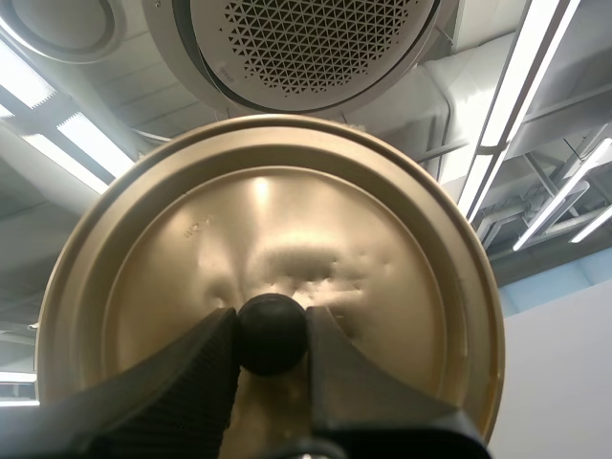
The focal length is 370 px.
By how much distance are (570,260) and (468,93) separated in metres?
2.514

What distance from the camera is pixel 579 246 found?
339.3cm

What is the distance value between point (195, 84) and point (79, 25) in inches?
11.43

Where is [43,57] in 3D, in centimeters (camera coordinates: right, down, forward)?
(-74.9, -47.5, 102.4)

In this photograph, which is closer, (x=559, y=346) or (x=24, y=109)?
(x=559, y=346)

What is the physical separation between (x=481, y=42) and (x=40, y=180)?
2.125 metres

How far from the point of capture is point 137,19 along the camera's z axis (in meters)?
1.412

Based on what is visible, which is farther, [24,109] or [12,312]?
[12,312]

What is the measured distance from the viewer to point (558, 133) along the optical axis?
198.0 cm

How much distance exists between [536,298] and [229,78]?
337.2 centimetres

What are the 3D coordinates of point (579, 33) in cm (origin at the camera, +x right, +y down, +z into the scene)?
(112.1, -82.0, 155.2)

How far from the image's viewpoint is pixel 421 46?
1.054 metres

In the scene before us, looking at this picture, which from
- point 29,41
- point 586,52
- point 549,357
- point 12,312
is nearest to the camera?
point 549,357

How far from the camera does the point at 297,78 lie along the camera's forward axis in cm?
104.1

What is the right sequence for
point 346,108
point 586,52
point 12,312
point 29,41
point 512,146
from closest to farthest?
point 29,41, point 346,108, point 586,52, point 512,146, point 12,312

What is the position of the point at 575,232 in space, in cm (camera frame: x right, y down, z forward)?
(236.3, 4.1, 331.6)

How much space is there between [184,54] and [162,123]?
1.002 metres

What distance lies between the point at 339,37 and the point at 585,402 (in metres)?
0.929

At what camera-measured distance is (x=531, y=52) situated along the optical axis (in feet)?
4.574

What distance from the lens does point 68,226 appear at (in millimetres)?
1980

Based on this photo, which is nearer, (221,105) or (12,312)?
(221,105)

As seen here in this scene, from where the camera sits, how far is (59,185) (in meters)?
1.751

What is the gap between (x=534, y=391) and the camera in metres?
0.521
